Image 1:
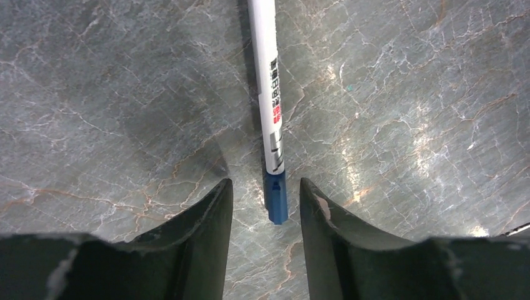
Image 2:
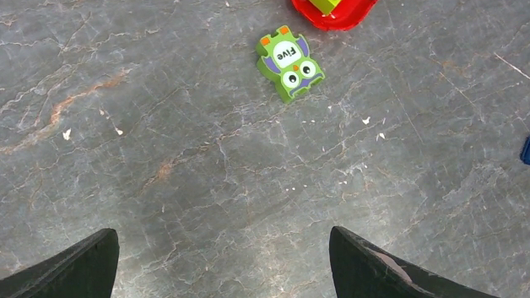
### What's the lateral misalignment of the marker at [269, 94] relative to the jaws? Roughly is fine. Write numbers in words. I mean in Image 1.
Two millimetres to the right

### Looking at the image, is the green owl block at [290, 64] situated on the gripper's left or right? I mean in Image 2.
Right

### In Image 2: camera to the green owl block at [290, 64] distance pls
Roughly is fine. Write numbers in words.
Three hundred seventy-four millimetres

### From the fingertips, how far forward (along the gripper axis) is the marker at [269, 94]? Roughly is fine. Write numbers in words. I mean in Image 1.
Eighteen millimetres

